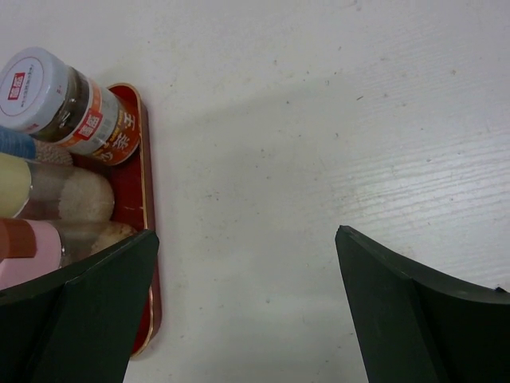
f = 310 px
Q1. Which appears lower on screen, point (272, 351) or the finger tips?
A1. In the picture, point (272, 351) appears lower than the finger tips.

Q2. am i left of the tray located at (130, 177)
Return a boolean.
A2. false

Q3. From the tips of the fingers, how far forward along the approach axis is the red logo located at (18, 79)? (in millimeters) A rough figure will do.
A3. 122 mm in the pointing direction.

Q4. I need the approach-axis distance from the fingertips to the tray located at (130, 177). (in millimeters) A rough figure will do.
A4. About 118 mm.

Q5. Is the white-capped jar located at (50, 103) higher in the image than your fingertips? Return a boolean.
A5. True.

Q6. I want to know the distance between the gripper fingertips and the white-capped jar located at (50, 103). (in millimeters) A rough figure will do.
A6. 166 mm from the fingertips.

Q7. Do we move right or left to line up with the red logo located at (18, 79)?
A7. From what I can see, left.

